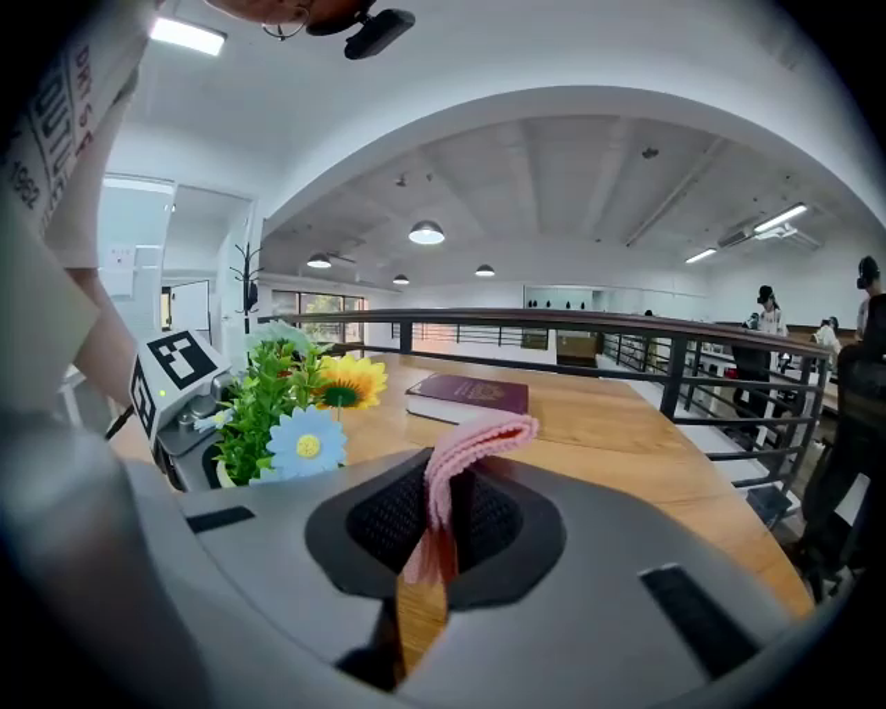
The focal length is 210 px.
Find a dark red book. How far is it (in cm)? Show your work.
Pixel: (445, 398)
Edges: (406, 392), (527, 408)
Apparent span = sqrt((527 - 406)^2 + (408 - 392)^2) = 122 px
True span: about 22.1 cm
Distance from the camera = focal length * true span / apparent span = 210 * 22.1 / 122 = 38.0 cm
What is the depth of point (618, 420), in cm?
35.5
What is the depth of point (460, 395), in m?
0.388
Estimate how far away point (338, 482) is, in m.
0.065
